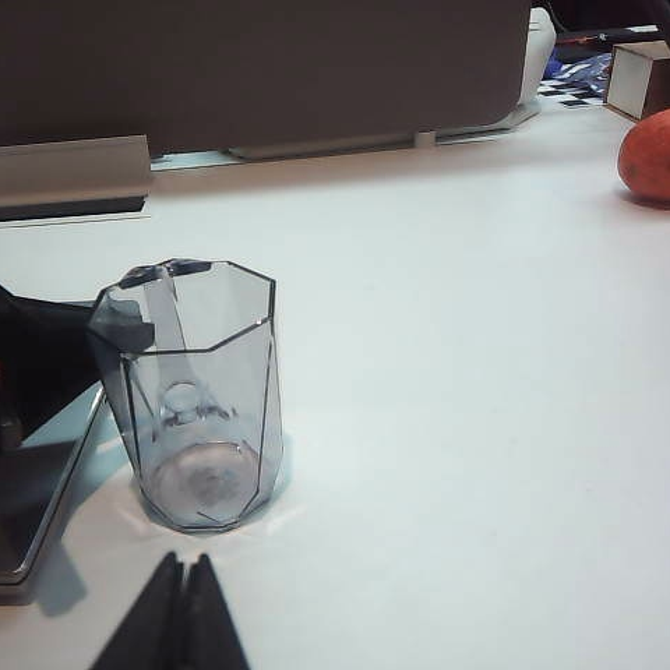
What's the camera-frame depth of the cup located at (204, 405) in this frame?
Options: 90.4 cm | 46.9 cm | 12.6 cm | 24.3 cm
24.3 cm
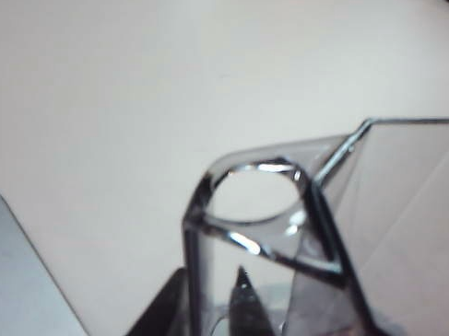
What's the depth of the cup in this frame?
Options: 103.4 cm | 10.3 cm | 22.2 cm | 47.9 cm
22.2 cm
